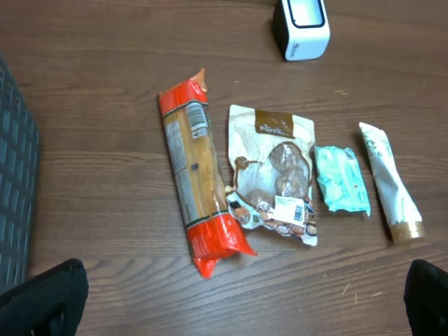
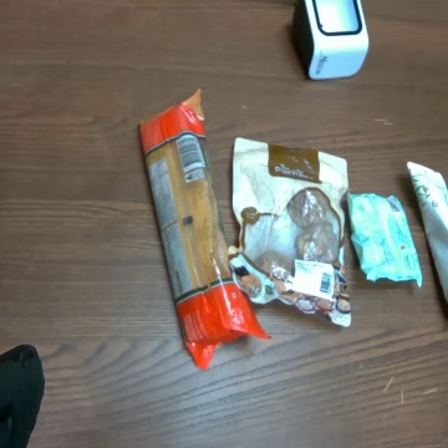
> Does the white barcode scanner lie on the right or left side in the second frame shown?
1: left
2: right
2
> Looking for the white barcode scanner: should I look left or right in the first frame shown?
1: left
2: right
2
